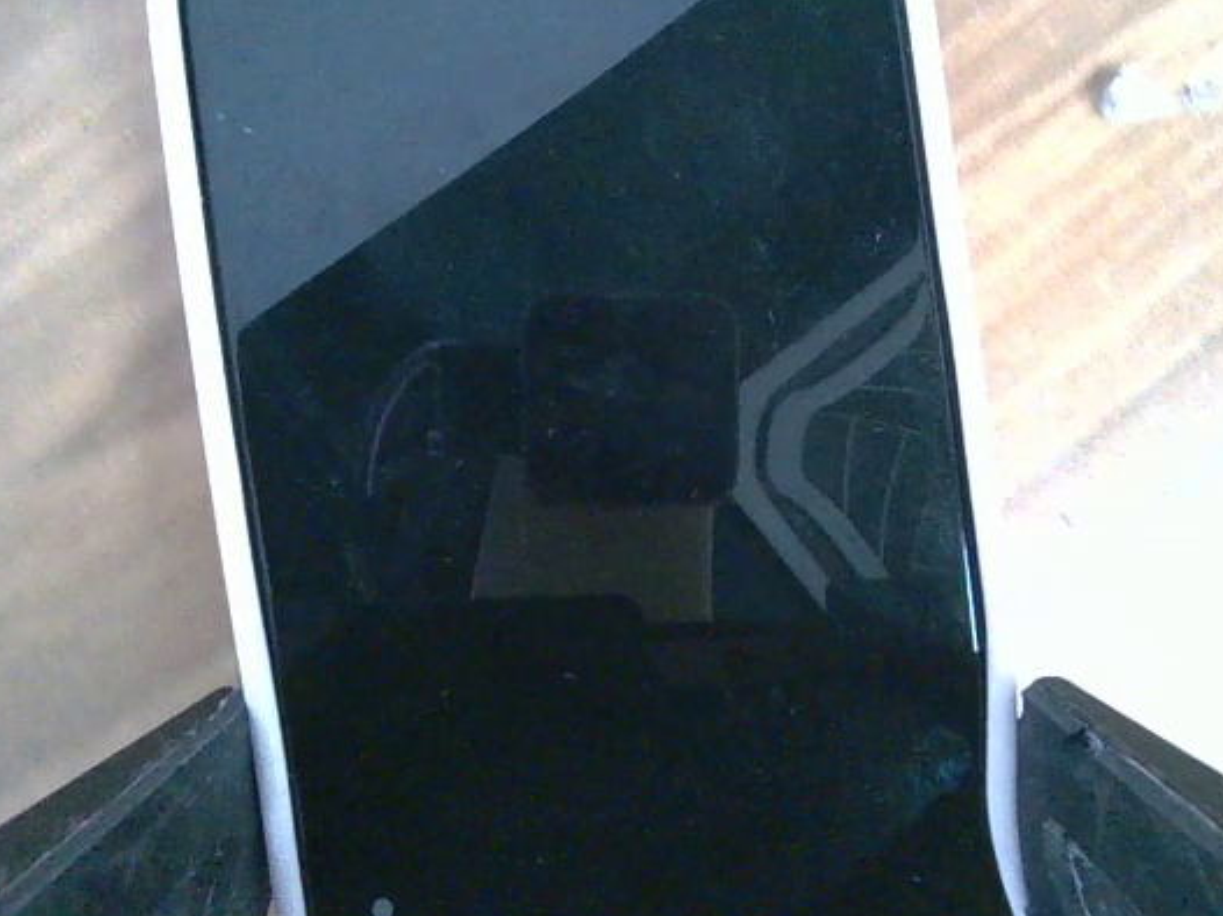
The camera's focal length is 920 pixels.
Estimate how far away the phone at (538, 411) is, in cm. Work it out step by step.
Physical size ≈ 7.7 cm
Edge pixels: (204, 445), (977, 368)
Apparent size = √((977 - 204)² + (445 - 368)²) = 777 px
Distance = focal length · physical size / apparent size = 920 · 7.7 / 777 = 9.1 cm
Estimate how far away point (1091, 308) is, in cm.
10.3
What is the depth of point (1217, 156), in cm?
10.3
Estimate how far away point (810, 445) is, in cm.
9.1
